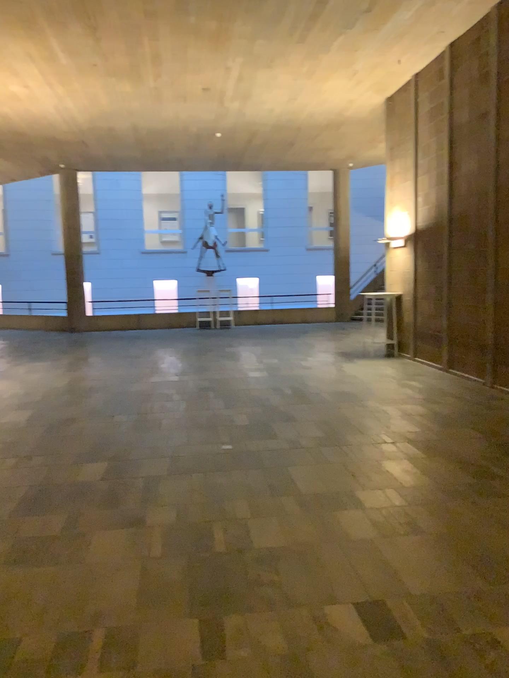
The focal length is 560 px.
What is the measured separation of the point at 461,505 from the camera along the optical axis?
146 inches

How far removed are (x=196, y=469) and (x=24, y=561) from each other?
5.30 ft

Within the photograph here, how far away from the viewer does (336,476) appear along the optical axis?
427 cm

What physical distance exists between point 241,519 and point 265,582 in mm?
758

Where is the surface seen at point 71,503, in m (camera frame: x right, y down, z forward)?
(-1.25, 1.18, 3.86)

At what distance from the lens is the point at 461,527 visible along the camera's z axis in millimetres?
3395

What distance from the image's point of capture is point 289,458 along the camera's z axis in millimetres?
4703

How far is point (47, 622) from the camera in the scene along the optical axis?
255cm

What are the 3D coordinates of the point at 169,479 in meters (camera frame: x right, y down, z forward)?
(-0.63, 1.12, 4.26)

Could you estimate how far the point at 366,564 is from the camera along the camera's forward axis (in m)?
2.98

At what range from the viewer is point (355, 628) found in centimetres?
246

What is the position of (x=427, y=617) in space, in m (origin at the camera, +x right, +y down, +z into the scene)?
(0.78, 1.28, 2.52)

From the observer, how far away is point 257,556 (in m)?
3.09

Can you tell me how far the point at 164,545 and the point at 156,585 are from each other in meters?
0.41

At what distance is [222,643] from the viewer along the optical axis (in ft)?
7.80
